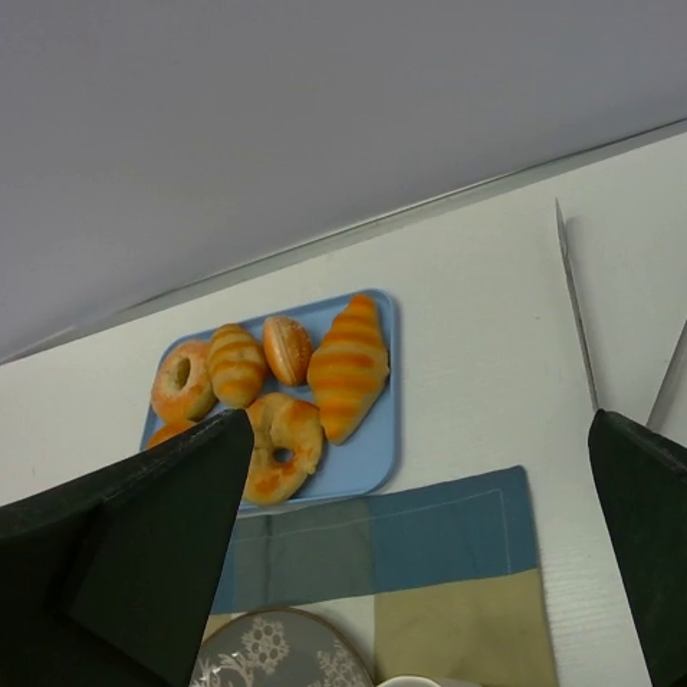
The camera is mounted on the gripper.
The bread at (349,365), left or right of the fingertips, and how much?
6.2cm left
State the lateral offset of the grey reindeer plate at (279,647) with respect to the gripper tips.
11.0cm left
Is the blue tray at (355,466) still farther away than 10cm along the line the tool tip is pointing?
Yep
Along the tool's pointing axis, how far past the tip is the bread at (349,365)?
24.3cm
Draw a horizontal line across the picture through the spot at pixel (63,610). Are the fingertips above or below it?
Above
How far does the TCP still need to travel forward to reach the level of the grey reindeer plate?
2.9cm
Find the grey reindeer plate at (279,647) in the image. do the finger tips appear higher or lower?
Higher
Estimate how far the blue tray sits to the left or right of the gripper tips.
5.6cm left
